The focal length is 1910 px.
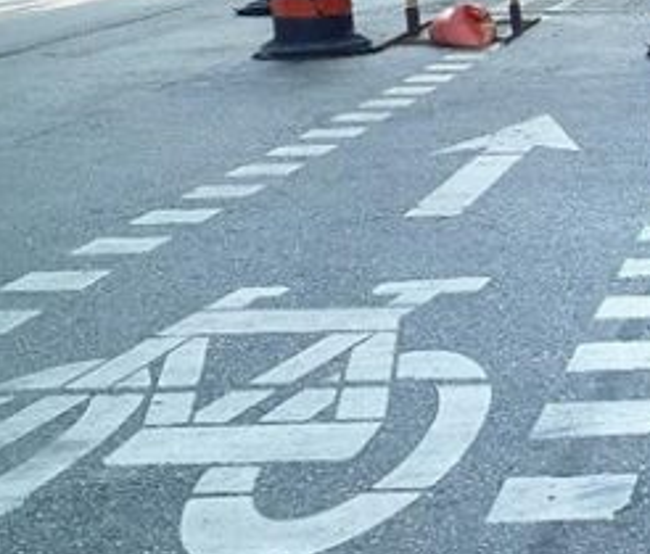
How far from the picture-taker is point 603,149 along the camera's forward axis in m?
8.44

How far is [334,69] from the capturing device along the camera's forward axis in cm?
1196

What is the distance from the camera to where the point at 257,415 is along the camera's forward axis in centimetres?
484

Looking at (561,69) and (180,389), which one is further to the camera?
(561,69)

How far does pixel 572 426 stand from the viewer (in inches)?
181

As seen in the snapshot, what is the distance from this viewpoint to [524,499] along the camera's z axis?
4120 millimetres

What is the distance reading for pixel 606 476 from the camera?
4.22 meters

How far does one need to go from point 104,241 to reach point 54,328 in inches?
50.7

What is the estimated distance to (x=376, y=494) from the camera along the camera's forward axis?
422 centimetres

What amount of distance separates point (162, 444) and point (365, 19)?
10724 mm

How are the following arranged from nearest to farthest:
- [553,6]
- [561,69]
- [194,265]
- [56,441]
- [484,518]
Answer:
[484,518] → [56,441] → [194,265] → [561,69] → [553,6]

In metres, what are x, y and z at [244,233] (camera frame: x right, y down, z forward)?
(-0.30, -0.16, 7.14)

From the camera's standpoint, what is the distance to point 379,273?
6.33m

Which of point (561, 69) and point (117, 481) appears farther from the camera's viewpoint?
point (561, 69)

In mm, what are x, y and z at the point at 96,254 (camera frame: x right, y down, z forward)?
(-815, -83, 6938)

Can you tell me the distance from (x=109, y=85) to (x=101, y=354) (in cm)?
664

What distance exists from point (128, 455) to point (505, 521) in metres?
1.05

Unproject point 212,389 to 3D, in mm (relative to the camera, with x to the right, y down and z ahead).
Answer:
(-294, 294, 5115)

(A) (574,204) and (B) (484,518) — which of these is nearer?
(B) (484,518)

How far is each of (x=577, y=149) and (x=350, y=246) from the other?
2.05 m

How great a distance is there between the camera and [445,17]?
42.3ft

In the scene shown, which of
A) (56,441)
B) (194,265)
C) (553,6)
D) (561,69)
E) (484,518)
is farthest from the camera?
(553,6)

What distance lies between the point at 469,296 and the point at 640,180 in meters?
1.97
